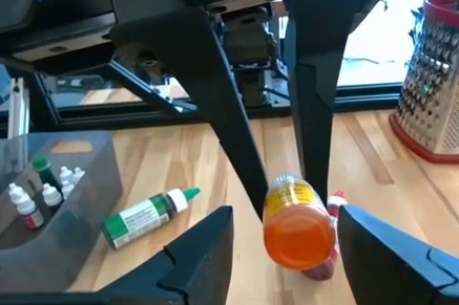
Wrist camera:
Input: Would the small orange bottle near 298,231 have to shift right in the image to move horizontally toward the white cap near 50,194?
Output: no
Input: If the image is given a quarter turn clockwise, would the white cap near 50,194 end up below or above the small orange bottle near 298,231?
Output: above
